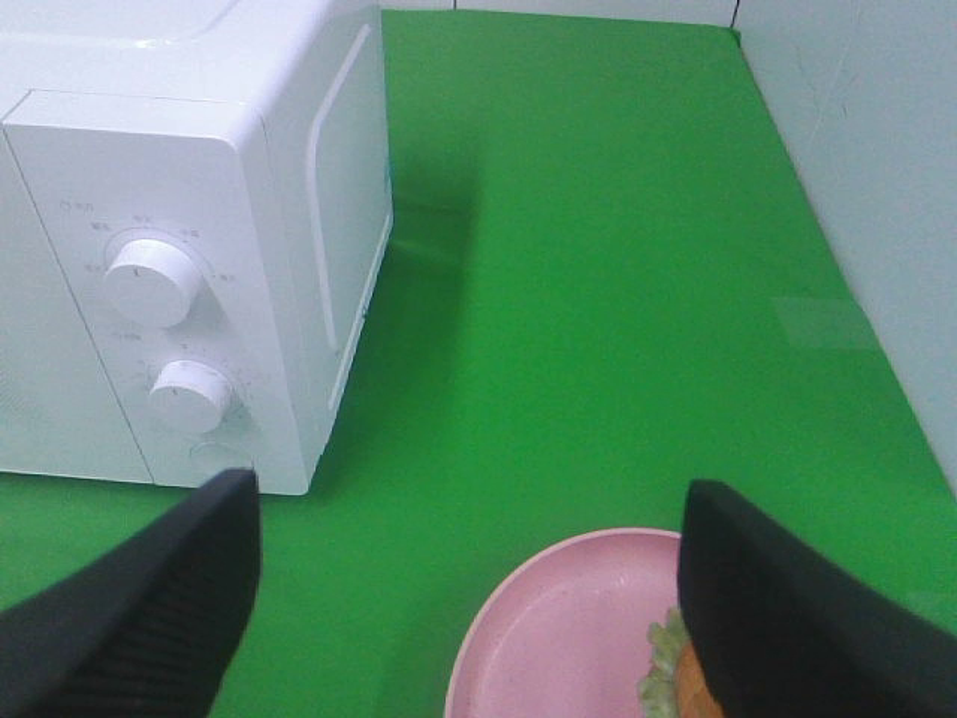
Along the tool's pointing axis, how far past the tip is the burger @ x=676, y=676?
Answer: ~5.6 inches
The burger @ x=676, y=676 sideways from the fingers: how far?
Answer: 3.4 inches right
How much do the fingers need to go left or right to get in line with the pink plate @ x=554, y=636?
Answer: 1.7 inches right
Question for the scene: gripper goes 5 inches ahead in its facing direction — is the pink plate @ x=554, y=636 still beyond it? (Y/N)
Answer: Y
